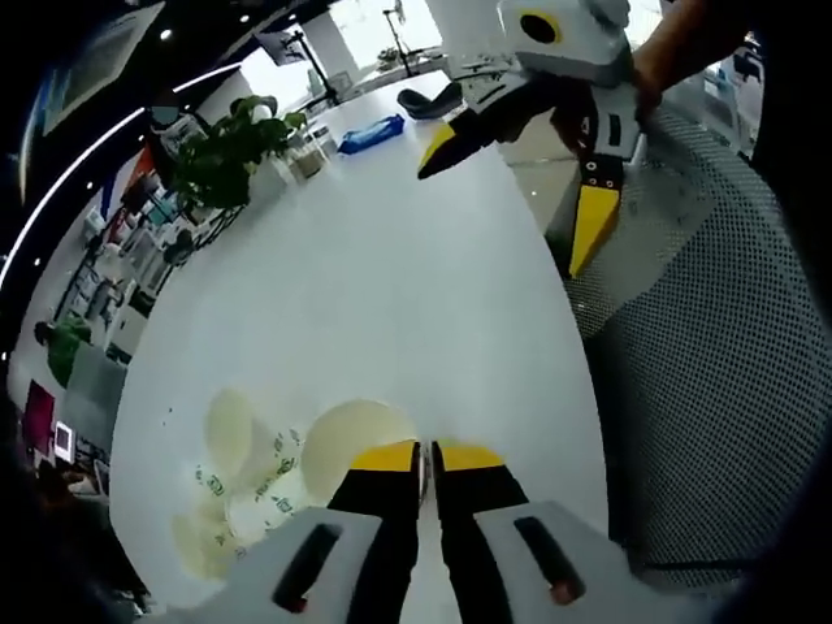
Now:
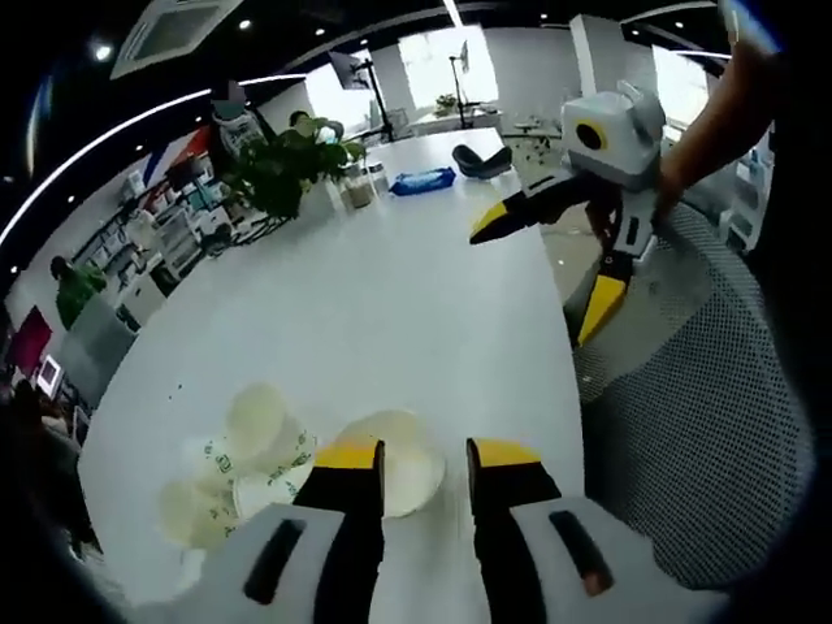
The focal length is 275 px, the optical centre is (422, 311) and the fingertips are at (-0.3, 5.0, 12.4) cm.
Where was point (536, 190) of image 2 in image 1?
[486, 103]
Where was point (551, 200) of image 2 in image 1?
[507, 113]
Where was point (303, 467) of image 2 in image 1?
[288, 475]
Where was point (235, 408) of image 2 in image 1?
[210, 424]
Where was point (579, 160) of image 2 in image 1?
[531, 61]
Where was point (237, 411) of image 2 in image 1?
[211, 427]
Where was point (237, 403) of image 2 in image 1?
[210, 418]
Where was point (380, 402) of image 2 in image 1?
[355, 387]
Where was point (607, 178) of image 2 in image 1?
[570, 75]
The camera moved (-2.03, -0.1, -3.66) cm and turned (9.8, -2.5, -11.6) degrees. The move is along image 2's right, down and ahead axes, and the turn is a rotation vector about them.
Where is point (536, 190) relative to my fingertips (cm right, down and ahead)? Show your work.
In image 1: (486, 103)
Lens distortion: too large to triangulate
Estimated depth ≈ 21.8 cm
Right of the camera ≈ 10.3 cm
Down from the camera ≈ -11.0 cm
Offset = (right, down, depth) - fingertips = (10.3, -11.0, 21.8) - (-0.3, 5.0, 12.4) = (10.6, -16.0, 9.4) cm
Would the fingertips close on that exact spot? no
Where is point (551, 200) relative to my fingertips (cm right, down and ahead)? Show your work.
In image 1: (507, 113)
Lens distortion: too large to triangulate
Estimated depth ≈ 21.6 cm
Right of the camera ≈ 11.7 cm
Down from the camera ≈ -10.0 cm
Offset = (right, down, depth) - fingertips = (11.7, -10.0, 21.6) - (-0.3, 5.0, 12.4) = (12.0, -15.0, 9.2) cm
Would the fingertips close on that exact spot? no
